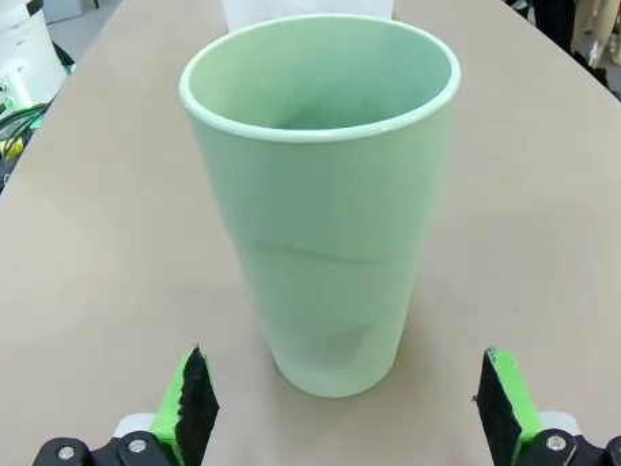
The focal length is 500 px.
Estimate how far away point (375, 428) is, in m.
0.219
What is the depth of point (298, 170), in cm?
12.5
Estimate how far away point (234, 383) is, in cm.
23.7
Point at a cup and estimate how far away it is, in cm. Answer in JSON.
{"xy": [320, 209], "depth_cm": 13.5}
